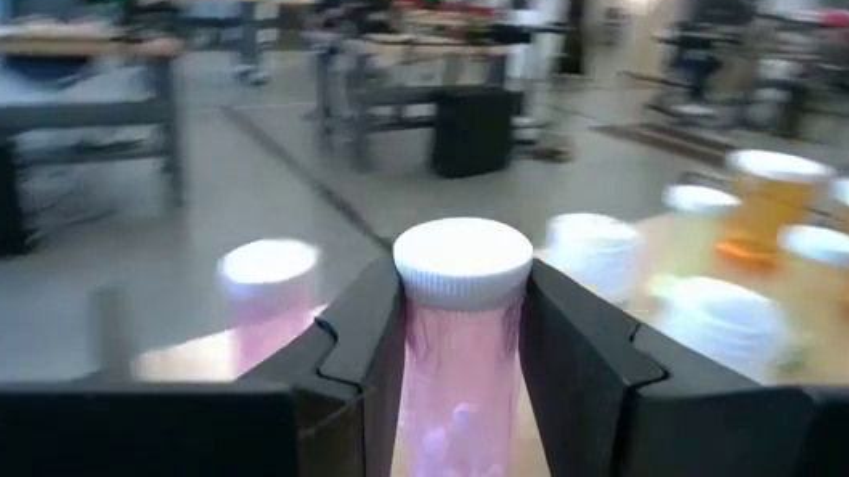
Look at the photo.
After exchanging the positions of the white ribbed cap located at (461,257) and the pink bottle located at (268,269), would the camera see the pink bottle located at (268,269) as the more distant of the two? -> no
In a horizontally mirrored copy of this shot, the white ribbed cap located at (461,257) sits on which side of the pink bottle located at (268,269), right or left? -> left
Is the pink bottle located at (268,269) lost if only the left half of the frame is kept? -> no
